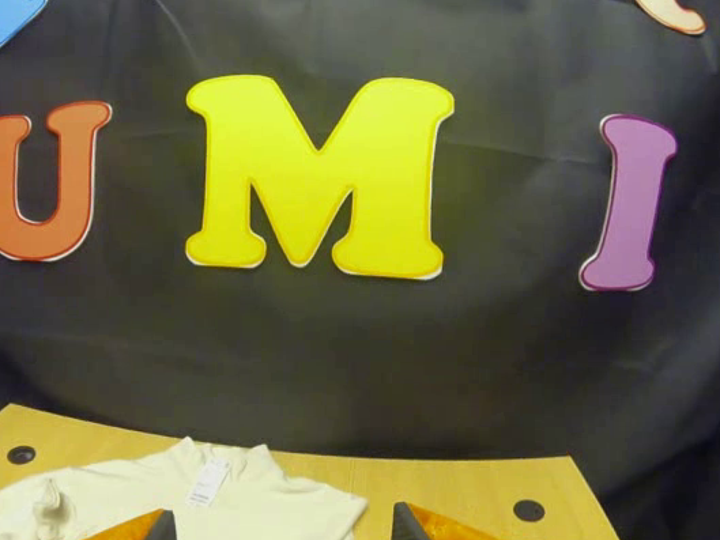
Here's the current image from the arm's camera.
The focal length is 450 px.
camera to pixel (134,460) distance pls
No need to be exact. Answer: Roughly 24 inches.
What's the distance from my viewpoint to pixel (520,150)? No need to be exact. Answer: Roughly 25 inches.
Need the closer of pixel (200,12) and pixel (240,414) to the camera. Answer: Pixel (200,12).
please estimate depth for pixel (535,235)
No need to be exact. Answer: Roughly 26 inches.
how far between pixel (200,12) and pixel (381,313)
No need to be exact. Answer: Roughly 25 inches.
